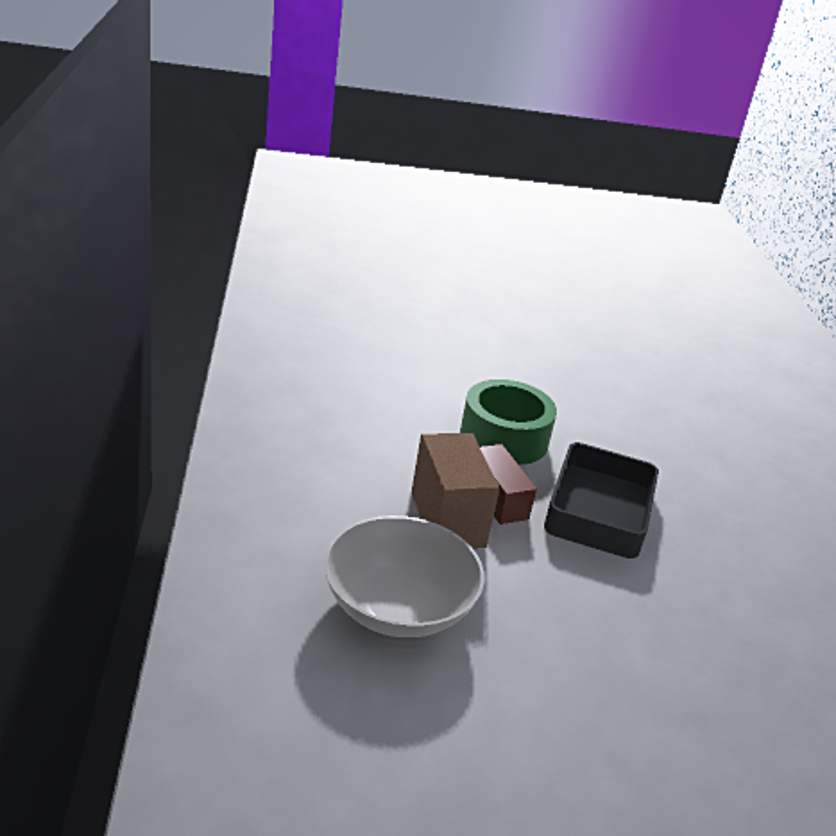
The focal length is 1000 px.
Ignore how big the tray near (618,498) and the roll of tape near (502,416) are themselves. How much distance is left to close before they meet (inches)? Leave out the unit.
1.1

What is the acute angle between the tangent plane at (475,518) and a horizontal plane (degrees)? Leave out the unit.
90

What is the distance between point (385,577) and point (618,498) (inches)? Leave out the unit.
11.6

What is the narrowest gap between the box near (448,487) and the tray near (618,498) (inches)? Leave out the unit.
2.7

